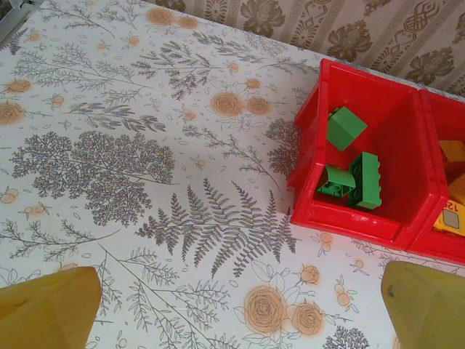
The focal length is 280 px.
Does the green lego at <364, 167> sit sideways between the yellow lego at <451, 219> and the image's right edge? no
Trimming a strip off just one side edge, which side, right or left, would you crop to cut out the green lego at <364, 167> but keep the yellow lego at <451, 219>? left
